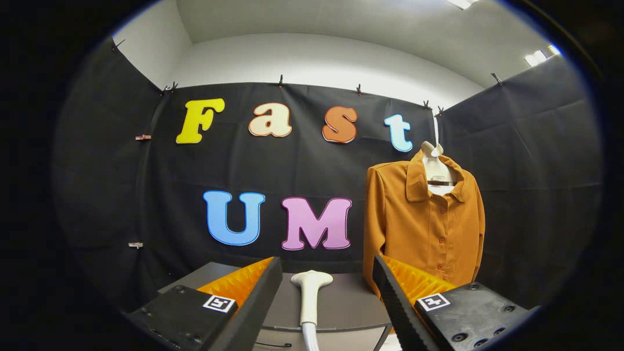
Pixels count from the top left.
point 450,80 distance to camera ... 135.8 cm
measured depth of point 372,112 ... 109.4 cm
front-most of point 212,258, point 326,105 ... Point 212,258
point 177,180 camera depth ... 83.7 cm
